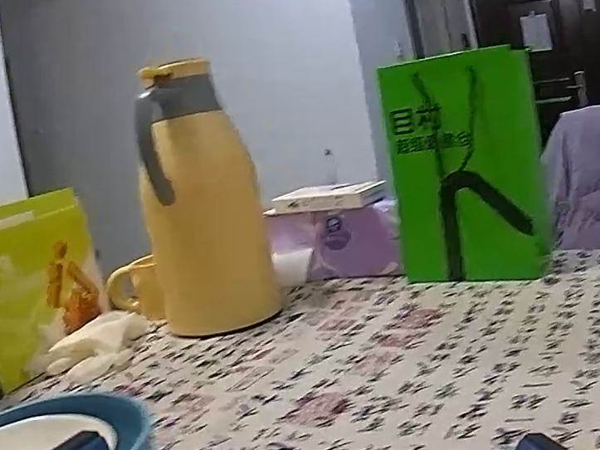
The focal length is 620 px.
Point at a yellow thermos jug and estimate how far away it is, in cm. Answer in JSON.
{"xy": [198, 178], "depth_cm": 67.2}
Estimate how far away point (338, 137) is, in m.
3.129
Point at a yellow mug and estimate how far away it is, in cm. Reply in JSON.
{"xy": [143, 297], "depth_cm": 84.5}
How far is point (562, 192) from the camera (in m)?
1.297
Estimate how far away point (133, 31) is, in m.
3.529
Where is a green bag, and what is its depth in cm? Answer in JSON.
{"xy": [461, 118], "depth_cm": 69.7}
